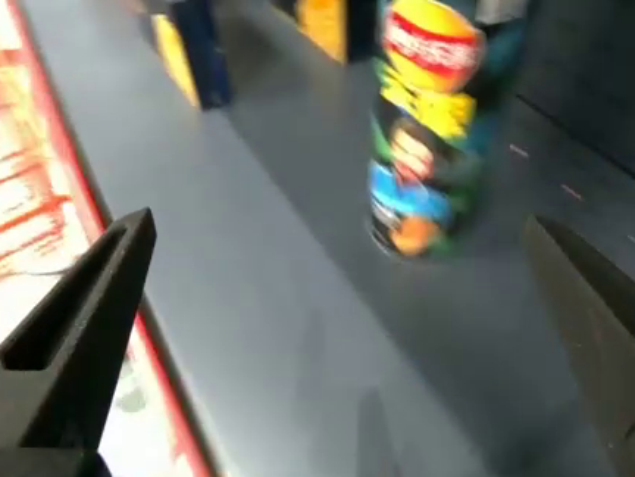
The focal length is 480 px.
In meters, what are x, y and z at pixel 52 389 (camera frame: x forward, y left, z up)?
(0.071, 0.040, -0.022)

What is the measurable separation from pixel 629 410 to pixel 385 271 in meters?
0.244

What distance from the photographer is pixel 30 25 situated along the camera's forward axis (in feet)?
1.774

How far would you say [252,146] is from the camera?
404mm

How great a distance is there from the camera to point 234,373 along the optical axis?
0.290m

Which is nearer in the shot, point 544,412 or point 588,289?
point 588,289

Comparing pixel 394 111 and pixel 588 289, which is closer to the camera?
pixel 588 289

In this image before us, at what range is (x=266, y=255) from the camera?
0.340m

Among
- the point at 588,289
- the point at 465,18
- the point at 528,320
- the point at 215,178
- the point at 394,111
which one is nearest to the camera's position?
the point at 588,289

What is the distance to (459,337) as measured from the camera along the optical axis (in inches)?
11.74

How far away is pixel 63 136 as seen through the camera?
424 millimetres

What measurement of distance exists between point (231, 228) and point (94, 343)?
272mm

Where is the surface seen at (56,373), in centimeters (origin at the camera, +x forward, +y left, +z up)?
(7.3, 4.0, -2.1)

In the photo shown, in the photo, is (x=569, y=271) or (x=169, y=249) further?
(x=169, y=249)

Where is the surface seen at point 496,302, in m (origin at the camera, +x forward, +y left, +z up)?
(0.310, -0.114, -0.041)

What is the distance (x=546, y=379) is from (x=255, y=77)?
1.147 ft

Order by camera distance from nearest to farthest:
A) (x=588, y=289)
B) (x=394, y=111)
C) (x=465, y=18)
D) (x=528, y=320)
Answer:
(x=588, y=289), (x=465, y=18), (x=394, y=111), (x=528, y=320)

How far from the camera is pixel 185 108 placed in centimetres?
43.6

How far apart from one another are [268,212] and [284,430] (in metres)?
0.158

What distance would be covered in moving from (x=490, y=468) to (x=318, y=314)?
0.424 ft

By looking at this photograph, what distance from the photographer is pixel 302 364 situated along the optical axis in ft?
0.957

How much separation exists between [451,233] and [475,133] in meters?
0.087

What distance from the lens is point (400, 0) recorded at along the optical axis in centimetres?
20.3
